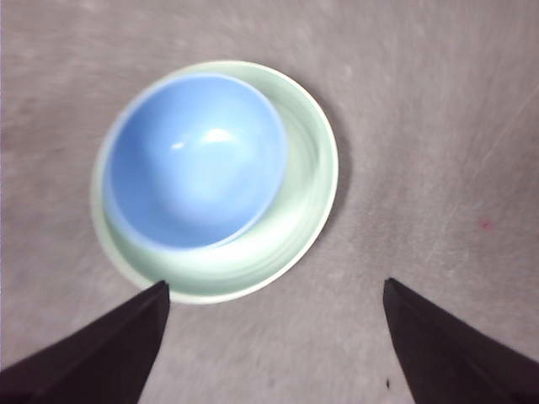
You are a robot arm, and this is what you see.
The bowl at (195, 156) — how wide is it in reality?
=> ~13.7 centimetres
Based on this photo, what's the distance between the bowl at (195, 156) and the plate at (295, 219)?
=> ~10.6 centimetres
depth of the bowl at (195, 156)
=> ~33.4 centimetres
